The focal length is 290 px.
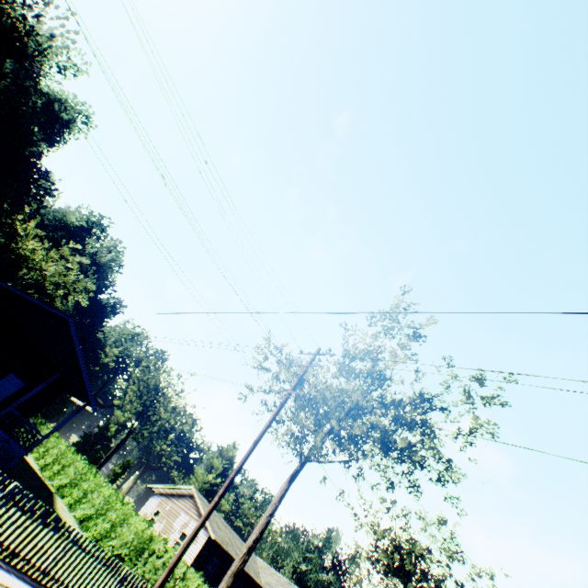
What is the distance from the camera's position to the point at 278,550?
231 ft

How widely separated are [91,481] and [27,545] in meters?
16.3

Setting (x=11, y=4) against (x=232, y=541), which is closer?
(x=232, y=541)

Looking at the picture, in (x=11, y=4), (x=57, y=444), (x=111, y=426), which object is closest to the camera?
(x=57, y=444)

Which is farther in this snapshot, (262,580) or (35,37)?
(35,37)

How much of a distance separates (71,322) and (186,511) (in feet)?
78.1

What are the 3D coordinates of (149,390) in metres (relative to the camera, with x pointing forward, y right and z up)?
(59.50, -29.29, -19.43)

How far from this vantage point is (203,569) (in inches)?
1030

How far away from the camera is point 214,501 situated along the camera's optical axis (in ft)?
33.5

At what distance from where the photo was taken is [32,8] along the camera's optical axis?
121 ft

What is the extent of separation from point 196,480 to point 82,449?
93.3 feet

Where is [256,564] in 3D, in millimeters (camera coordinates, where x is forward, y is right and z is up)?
(34188, -4327, -31463)

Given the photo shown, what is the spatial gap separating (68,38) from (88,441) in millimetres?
80610

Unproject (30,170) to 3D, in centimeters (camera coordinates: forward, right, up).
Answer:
(4525, -4051, 1902)

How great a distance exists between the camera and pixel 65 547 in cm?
872

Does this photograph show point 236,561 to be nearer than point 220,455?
Yes

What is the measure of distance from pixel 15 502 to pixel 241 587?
31.9 metres

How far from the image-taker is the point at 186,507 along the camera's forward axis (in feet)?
98.3

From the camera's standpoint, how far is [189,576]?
13695mm

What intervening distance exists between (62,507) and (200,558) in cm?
1338

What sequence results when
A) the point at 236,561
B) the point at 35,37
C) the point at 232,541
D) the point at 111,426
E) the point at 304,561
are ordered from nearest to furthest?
the point at 236,561 < the point at 232,541 < the point at 35,37 < the point at 304,561 < the point at 111,426

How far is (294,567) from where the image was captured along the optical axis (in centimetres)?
6562

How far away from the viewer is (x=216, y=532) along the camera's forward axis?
27188 mm
